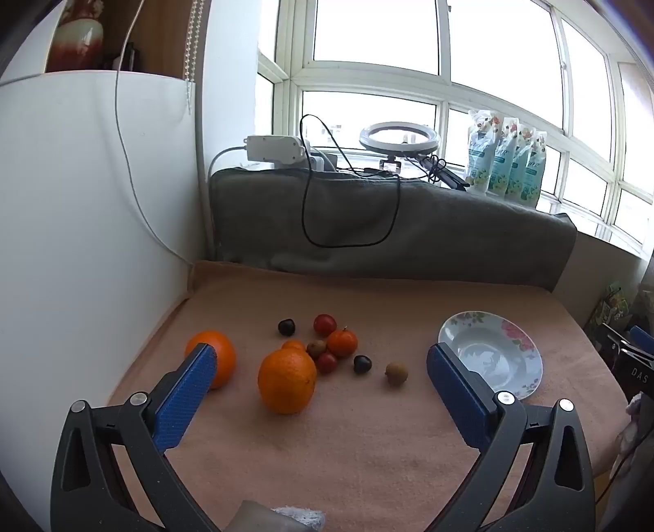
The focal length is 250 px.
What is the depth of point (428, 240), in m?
0.412
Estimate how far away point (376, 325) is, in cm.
38.2
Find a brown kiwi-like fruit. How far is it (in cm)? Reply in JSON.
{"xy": [395, 373], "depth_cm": 28.2}
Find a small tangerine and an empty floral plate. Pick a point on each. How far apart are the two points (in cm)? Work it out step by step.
Small tangerine: at (342, 342), depth ≈ 31.7 cm
Empty floral plate: at (489, 354), depth ≈ 31.3 cm
Difference across the image ≈ 23.6 cm
Depth difference = 31.7 − 31.3 = 0.4 cm
Total distance = √(difference across the image² + depth difference²) = √(23.6² + 0.4²) = 23.6 cm
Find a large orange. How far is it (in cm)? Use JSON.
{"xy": [287, 383], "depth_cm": 22.4}
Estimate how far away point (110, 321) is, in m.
0.230
